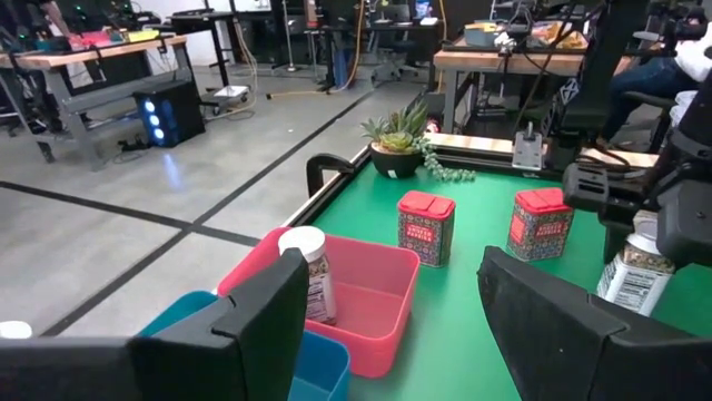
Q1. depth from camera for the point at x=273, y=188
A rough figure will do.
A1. 259 cm

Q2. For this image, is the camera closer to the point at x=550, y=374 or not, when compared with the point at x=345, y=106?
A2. yes

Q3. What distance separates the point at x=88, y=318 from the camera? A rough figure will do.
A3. 161 cm

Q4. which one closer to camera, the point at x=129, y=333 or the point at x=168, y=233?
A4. the point at x=129, y=333

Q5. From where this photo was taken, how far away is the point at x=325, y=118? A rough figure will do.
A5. 389 cm

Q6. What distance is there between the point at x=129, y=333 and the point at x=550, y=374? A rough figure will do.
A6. 184 cm

